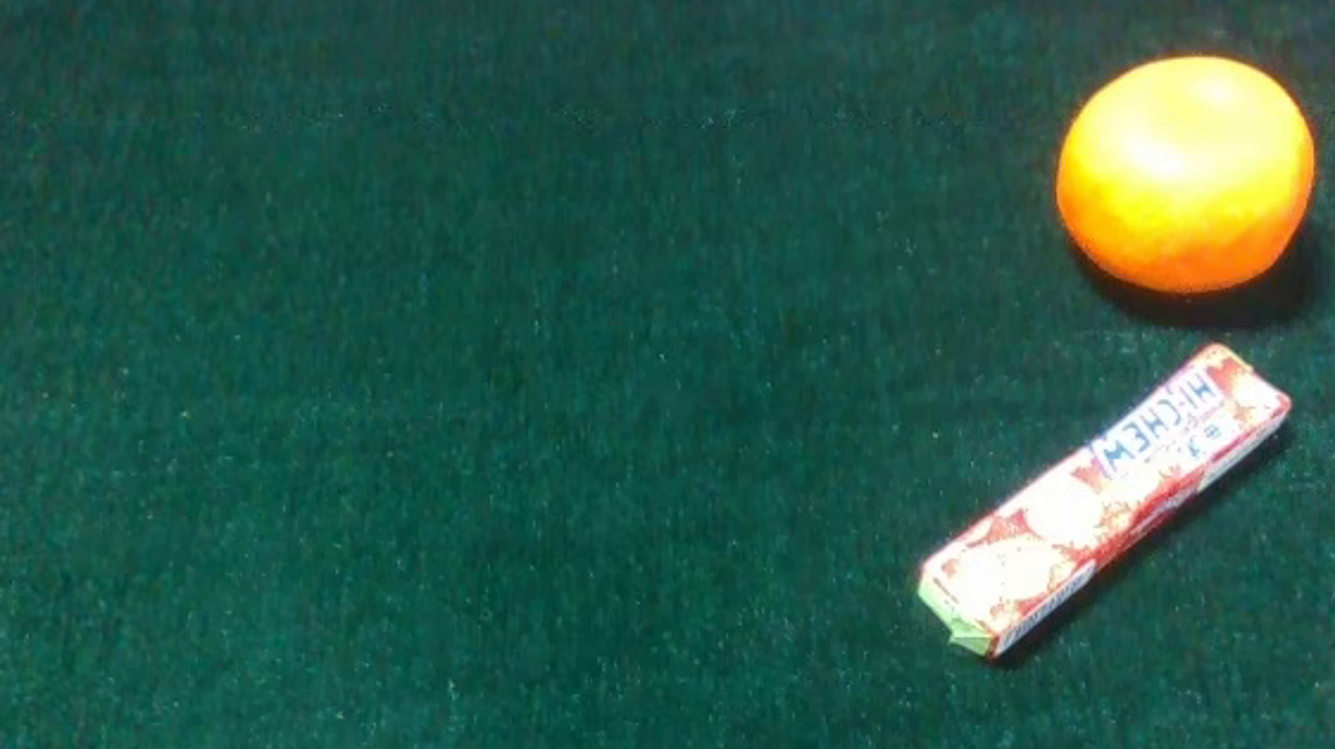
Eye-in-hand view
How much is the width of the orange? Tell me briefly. Probably around 2.9in.
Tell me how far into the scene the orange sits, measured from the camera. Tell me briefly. 17.0in, roughly.
